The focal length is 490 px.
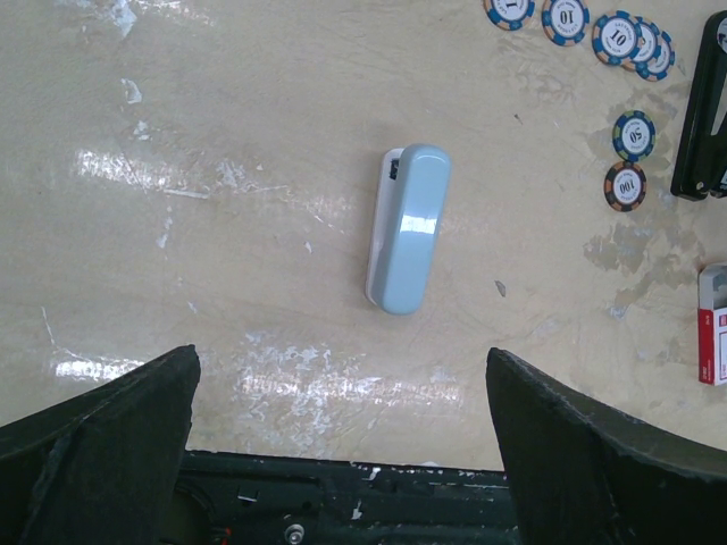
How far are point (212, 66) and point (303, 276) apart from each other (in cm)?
14.0

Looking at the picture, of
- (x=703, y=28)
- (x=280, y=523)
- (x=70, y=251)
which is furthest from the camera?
(x=703, y=28)

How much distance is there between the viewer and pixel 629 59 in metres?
0.367

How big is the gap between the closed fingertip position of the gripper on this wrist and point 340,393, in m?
0.198

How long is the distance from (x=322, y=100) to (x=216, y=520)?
0.278m

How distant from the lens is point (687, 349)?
0.421 meters

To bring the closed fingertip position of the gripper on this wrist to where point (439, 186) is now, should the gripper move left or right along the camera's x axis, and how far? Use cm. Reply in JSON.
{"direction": "right", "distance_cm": 5.1}

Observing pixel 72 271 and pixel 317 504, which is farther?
pixel 317 504

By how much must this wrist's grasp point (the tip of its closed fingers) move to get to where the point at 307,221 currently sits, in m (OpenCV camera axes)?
(-0.030, -0.058, 0.171)

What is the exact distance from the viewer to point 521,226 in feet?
1.192

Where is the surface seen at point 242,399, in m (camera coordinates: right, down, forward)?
(-0.079, 0.083, 0.319)

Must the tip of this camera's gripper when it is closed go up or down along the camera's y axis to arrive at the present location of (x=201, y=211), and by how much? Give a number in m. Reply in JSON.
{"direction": "up", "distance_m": 0.063}

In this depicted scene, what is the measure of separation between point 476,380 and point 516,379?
0.257m

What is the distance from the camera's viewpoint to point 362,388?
34.1cm

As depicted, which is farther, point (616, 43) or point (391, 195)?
point (616, 43)

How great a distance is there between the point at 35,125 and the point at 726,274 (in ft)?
1.711

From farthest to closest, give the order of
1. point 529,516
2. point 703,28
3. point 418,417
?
point 703,28 → point 418,417 → point 529,516

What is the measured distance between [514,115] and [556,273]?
0.123 m

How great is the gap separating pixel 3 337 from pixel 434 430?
0.282 meters

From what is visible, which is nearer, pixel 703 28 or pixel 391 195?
pixel 391 195

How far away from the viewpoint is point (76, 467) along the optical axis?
0.273 ft

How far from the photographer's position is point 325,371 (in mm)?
332

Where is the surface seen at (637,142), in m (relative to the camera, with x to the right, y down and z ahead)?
(0.217, -0.103, 0.381)

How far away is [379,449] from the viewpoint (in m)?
0.349

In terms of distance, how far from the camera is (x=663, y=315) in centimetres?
40.9

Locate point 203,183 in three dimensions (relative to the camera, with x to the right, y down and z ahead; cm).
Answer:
(-9.8, -5.5, 30.0)

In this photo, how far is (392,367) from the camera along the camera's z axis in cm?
34.6
